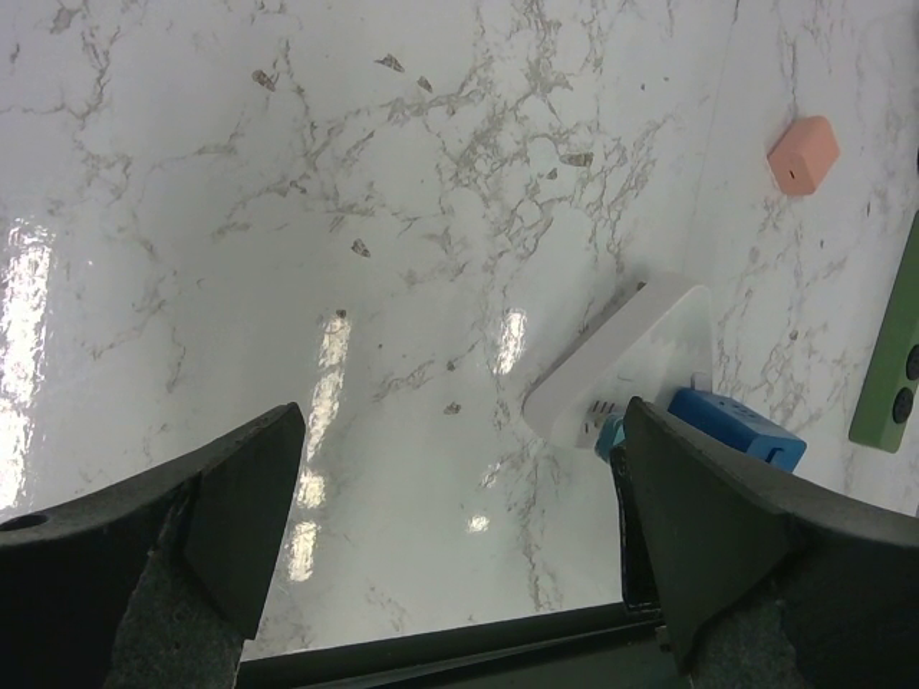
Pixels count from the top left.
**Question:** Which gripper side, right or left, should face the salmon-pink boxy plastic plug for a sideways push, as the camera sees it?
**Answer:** right

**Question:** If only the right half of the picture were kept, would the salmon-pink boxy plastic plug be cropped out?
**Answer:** no

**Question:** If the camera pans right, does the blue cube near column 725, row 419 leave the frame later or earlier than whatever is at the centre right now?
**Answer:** later

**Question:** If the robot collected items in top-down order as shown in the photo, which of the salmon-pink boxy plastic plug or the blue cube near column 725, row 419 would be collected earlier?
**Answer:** the salmon-pink boxy plastic plug

